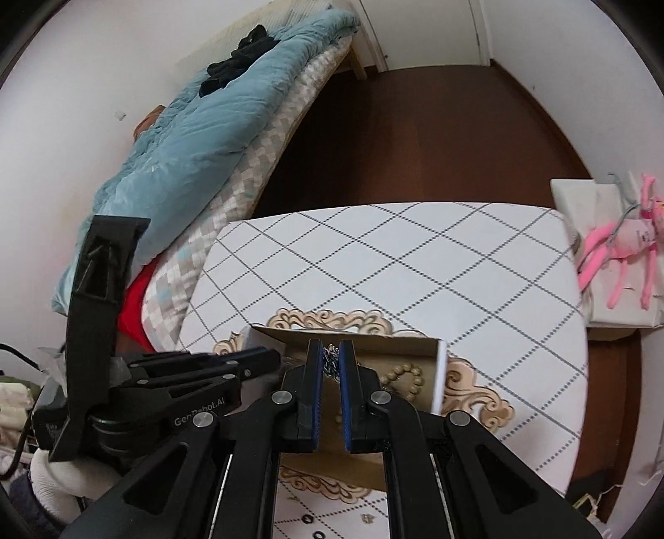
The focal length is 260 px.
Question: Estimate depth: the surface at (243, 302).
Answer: about 355 millimeters

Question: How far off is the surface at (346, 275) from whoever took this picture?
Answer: about 309 millimeters

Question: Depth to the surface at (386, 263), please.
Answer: about 296 millimeters

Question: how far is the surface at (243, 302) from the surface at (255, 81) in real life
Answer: about 656 millimeters

